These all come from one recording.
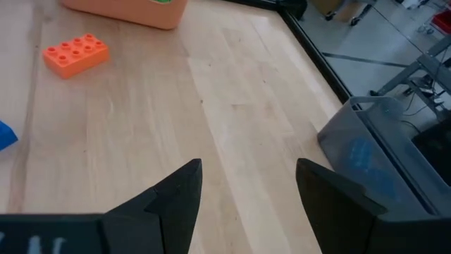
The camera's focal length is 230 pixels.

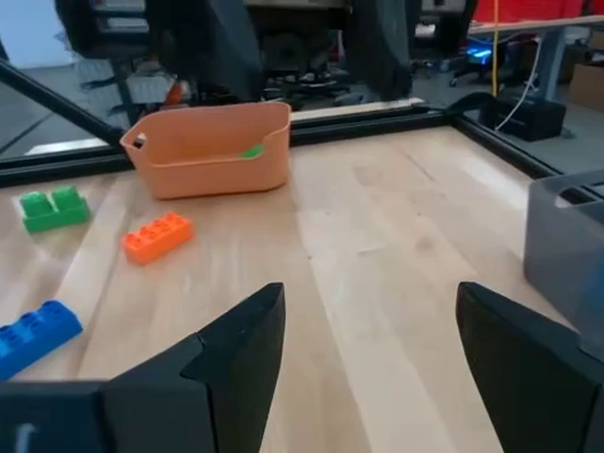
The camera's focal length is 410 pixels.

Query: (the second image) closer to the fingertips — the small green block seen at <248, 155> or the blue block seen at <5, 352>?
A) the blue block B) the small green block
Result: A
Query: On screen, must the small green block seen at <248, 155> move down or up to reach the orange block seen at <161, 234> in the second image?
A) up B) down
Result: B
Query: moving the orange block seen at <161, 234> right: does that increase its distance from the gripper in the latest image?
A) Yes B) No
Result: B
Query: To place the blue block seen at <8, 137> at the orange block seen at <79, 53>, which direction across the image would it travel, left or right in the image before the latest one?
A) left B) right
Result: B
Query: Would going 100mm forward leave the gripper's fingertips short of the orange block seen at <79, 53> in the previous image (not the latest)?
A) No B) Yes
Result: B
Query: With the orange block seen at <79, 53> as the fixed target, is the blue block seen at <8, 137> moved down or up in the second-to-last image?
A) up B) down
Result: A
